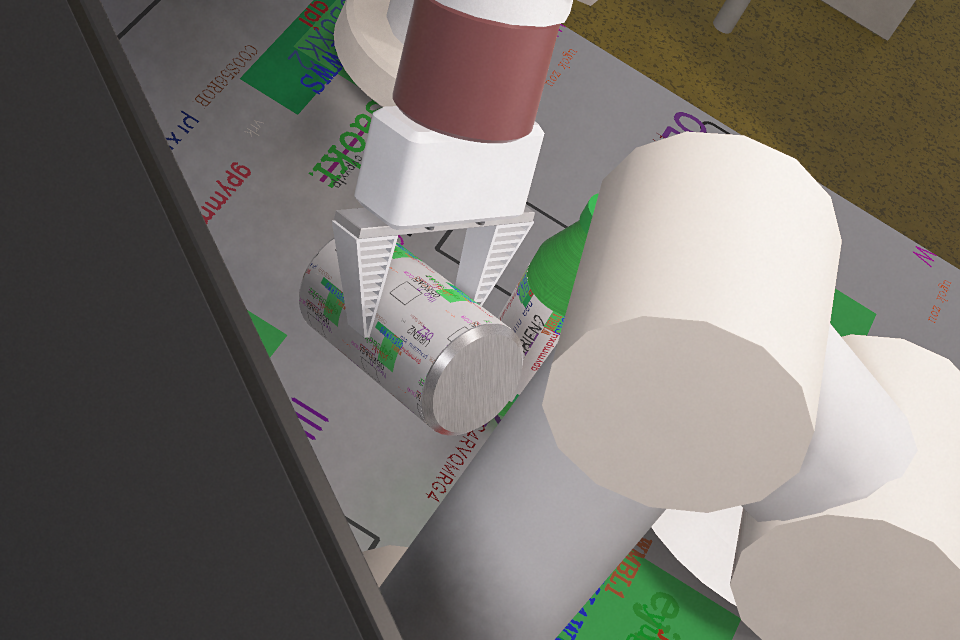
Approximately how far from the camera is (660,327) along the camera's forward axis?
78.7 centimetres

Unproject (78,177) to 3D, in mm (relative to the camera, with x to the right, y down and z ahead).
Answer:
(-149, -53, 821)

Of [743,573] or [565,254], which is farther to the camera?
[565,254]

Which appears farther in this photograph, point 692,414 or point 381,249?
point 381,249

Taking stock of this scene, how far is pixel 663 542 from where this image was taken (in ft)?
4.433

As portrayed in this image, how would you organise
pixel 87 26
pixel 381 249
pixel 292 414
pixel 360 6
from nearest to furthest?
pixel 292 414, pixel 87 26, pixel 381 249, pixel 360 6

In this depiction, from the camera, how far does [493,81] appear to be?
3.549 ft

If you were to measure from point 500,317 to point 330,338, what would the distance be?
0.655 feet

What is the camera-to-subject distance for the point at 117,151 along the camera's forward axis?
0.789 meters

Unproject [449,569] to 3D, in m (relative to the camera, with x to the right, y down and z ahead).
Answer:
(-0.013, 0.106, 0.941)

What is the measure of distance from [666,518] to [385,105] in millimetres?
365

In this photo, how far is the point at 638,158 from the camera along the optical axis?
0.867 meters

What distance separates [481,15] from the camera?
106.3 centimetres

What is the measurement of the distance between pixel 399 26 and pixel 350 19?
35 millimetres

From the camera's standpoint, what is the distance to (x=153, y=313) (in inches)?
30.63

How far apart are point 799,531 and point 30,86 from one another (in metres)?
0.355

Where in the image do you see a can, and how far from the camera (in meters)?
(420, 341), 1.127 meters

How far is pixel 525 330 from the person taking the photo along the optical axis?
134.0 cm
